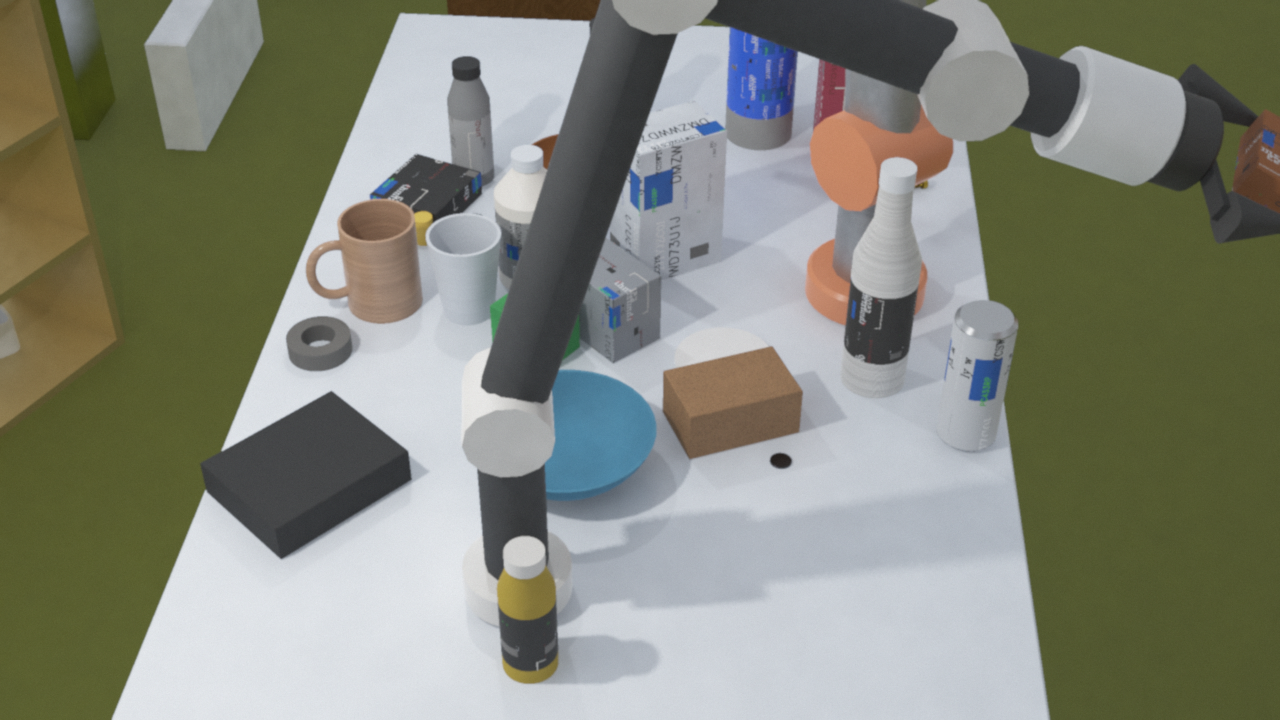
Measured across, the roll of tape at <322, 353> comes to 0.06 m.
The real width of the can at <976, 375> is roughly 0.05 m.
The physical width of the bottle at <527, 613> comes out to 0.04 m.
At its longest, the can at <976, 375> measures roughly 0.14 m.
